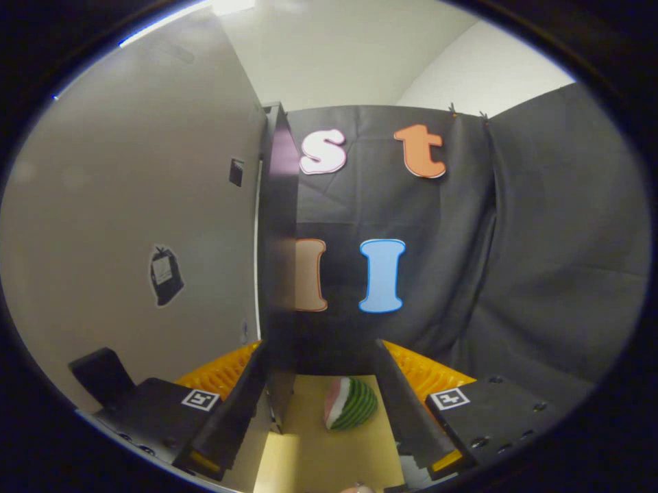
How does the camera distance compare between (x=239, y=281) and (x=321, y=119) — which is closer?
(x=239, y=281)

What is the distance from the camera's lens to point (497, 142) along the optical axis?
62.9cm

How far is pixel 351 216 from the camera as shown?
0.79 meters

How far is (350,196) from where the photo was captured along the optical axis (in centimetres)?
78.6

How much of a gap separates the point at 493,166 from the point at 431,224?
413 millimetres

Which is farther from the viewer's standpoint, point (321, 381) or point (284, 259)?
point (321, 381)

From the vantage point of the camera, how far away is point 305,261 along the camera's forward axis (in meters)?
0.80

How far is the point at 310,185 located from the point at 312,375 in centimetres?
87.1

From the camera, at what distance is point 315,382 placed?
73.0cm

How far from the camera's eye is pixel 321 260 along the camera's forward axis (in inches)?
31.82

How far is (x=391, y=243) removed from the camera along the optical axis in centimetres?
76.7

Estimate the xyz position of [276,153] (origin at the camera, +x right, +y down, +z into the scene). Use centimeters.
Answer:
(-9.7, -19.8, 37.7)

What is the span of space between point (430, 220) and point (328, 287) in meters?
0.47

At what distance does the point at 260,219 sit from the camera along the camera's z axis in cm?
35.2

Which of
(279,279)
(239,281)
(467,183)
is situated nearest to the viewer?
(239,281)

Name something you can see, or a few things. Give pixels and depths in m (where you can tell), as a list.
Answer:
- sticker [166,276]
- square tags [199,398]: 0.057 m
- table [324,458]
- pale cabinet door [145,205]

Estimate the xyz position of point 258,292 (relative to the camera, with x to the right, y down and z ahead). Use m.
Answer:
(-0.119, 0.087, 0.357)

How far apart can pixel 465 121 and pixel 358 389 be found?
4.092 feet
